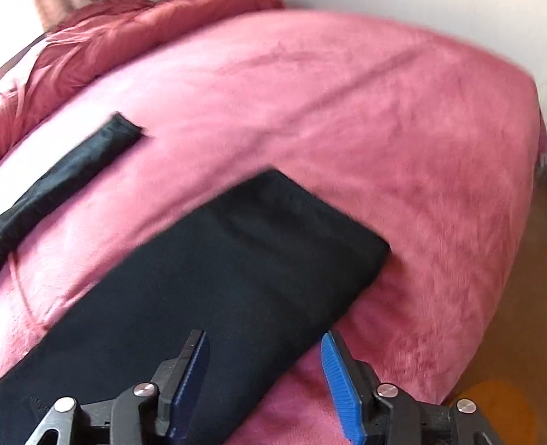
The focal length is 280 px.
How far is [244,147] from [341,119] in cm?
11.4

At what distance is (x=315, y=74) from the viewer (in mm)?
379

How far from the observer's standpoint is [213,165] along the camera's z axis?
271mm

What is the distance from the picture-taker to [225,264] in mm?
191

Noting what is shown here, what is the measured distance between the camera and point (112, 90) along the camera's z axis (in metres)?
0.58

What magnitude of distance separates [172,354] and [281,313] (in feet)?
0.25

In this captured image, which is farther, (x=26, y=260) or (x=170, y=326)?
(x=26, y=260)

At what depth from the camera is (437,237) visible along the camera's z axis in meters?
0.19

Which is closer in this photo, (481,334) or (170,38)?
(481,334)

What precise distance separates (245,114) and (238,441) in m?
0.33

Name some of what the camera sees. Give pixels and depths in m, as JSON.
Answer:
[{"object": "pants", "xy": [230, 281], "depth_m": 0.182}, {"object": "narrow leg strip", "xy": [54, 182], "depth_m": 0.293}]

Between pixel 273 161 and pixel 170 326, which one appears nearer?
pixel 170 326

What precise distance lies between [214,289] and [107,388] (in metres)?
0.11

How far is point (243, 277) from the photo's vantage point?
0.18m

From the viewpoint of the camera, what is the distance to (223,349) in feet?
0.50

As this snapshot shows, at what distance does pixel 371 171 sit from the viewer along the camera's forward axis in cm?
23.7

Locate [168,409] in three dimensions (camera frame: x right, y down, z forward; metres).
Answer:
(-0.028, 0.049, 0.058)

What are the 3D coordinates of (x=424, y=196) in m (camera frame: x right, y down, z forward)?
(0.129, -0.026, 0.213)
